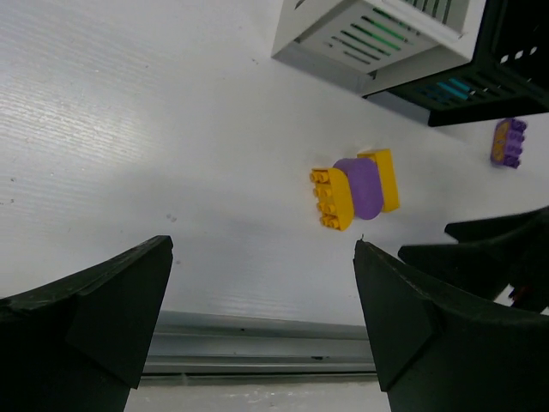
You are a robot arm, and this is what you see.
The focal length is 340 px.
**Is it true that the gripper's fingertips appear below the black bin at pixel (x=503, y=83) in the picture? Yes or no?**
yes

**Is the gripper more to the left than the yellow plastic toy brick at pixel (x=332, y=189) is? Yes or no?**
yes

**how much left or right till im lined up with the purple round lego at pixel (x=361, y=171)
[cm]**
8.9 centimeters right

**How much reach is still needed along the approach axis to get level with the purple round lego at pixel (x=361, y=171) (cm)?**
~15.6 centimeters

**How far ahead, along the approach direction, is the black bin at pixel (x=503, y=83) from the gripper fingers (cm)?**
~16.4 centimeters

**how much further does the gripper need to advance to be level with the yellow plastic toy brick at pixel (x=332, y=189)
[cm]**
~13.6 centimeters

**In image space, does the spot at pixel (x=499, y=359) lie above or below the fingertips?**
below

